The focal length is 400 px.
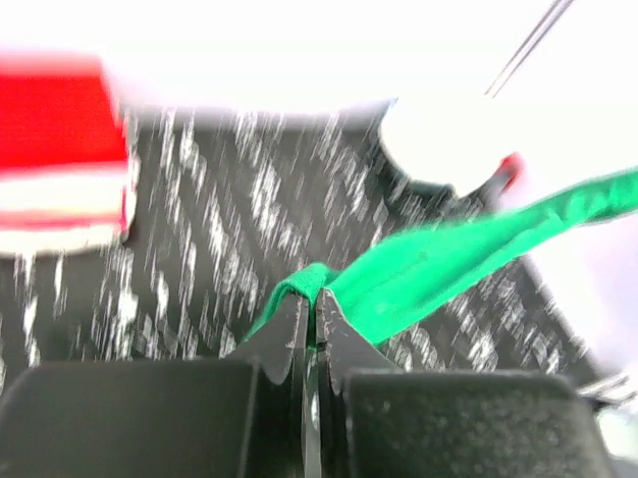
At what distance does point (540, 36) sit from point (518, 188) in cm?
35.5

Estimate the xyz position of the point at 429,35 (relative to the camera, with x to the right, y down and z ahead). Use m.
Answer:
(0.240, -0.442, 0.861)

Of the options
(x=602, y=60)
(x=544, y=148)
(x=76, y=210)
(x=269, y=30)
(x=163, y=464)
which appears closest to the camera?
(x=163, y=464)

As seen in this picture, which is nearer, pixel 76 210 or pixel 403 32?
pixel 76 210

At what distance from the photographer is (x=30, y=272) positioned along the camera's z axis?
58.3 centimetres

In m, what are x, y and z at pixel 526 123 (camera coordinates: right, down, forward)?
(0.519, -0.288, 0.989)

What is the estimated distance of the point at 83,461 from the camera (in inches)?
1.14

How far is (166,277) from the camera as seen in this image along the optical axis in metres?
0.64

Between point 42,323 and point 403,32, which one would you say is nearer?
point 42,323

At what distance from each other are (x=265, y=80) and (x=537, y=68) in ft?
2.12

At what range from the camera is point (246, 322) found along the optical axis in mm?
643

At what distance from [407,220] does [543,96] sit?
1.501ft

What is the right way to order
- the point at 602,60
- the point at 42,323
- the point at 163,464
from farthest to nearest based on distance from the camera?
the point at 602,60, the point at 42,323, the point at 163,464

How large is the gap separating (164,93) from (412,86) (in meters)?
0.58

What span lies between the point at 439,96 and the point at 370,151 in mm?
237

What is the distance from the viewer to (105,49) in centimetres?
67.3

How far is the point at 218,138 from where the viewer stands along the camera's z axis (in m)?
0.83

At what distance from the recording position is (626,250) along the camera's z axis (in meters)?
0.80

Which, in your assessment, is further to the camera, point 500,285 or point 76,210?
point 500,285

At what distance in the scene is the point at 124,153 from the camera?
0.60 metres

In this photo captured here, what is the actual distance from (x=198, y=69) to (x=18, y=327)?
1.744ft

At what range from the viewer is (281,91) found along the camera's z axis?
2.870 feet

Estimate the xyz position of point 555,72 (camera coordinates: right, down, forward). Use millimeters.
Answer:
(542, -380, 904)
